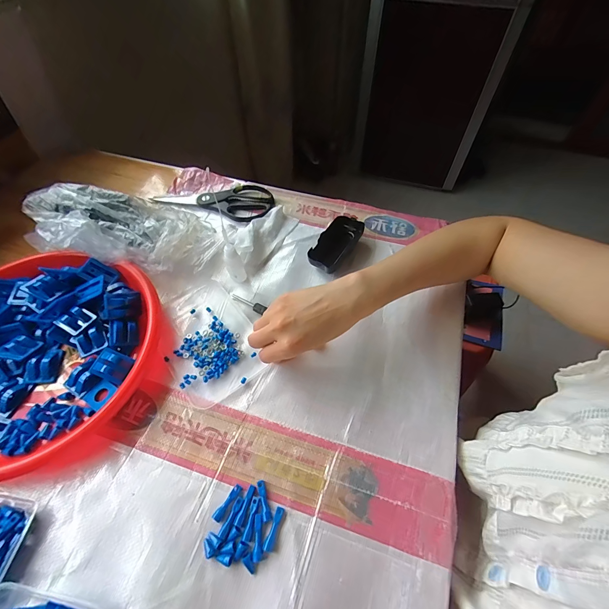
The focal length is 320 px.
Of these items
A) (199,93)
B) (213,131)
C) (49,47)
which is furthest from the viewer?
(213,131)

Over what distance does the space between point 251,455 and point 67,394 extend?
0.240m

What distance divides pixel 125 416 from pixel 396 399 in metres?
0.324

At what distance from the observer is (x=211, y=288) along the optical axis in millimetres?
478

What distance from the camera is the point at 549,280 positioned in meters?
0.321

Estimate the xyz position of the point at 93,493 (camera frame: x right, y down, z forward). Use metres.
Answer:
(-0.221, 0.198, 0.334)

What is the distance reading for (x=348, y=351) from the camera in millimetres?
417

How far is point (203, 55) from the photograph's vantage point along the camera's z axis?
117.6cm

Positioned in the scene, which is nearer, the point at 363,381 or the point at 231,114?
the point at 363,381

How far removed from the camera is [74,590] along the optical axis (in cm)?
29.4

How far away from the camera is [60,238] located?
39.0 centimetres

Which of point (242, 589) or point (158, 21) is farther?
point (158, 21)

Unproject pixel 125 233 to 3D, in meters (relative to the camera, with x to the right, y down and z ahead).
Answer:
(-0.264, -0.105, 0.470)

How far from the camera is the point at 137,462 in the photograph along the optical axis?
352 millimetres

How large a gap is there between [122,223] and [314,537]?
0.486 meters

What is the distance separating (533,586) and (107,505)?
39.2 centimetres

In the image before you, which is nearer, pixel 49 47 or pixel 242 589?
pixel 242 589

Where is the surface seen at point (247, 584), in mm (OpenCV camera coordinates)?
(-53, 259, 295)

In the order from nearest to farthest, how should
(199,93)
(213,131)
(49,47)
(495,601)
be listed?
(495,601) < (49,47) < (199,93) < (213,131)

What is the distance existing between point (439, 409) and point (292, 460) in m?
0.184

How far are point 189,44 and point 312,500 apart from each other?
145.0cm

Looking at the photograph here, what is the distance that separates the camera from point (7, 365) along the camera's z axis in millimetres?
395

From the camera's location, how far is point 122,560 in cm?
30.5
